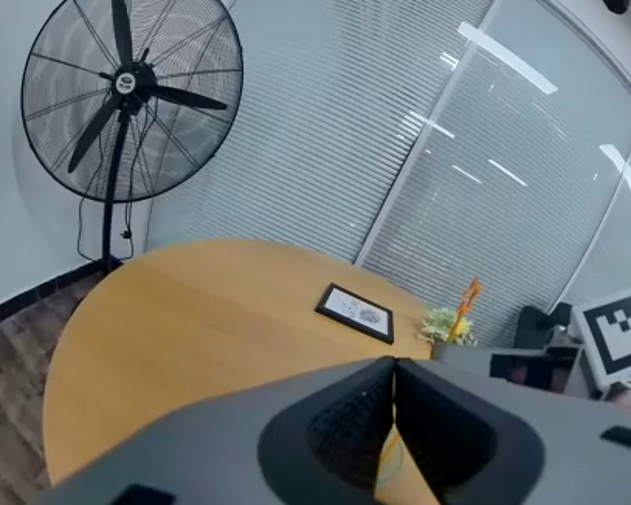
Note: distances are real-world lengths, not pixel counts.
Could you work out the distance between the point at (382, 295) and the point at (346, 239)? ~32 cm
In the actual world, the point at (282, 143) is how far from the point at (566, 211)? ~136 cm
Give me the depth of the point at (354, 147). ~88 cm
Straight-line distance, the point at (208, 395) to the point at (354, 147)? ~89 cm
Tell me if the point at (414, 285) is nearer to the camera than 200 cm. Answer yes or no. Yes
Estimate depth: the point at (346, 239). ~99 cm
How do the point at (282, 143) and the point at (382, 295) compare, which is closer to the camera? The point at (382, 295)
